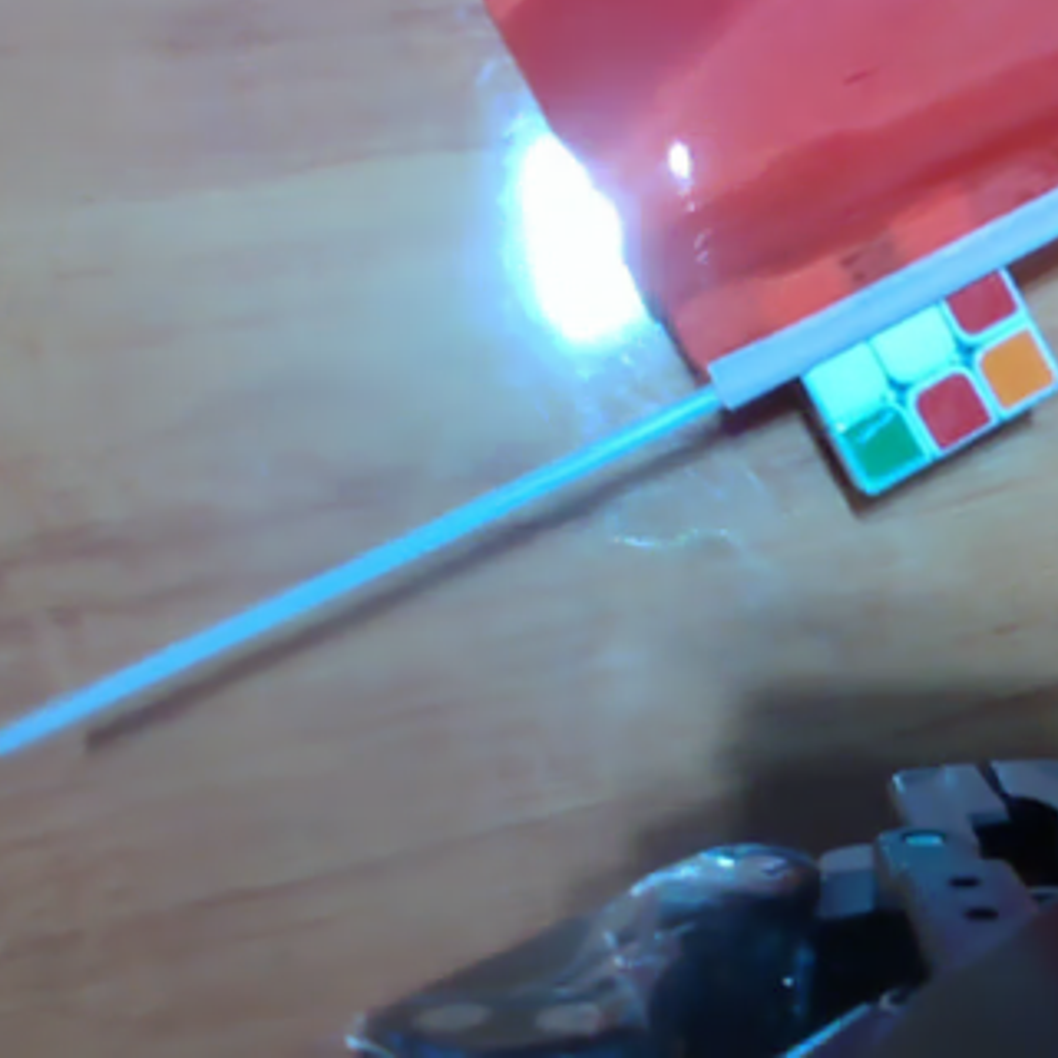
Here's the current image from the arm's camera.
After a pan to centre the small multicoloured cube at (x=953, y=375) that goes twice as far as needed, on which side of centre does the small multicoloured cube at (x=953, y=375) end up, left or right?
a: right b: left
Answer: b
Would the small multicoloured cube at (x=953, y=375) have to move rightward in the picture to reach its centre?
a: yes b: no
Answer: b
